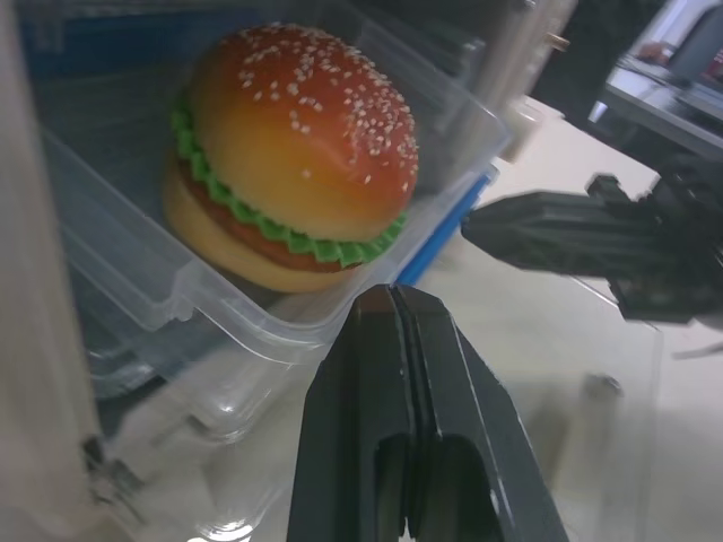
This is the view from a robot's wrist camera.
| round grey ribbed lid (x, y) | Not found. |
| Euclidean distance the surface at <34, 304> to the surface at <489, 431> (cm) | 7.4 |
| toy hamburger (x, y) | <298, 146> |
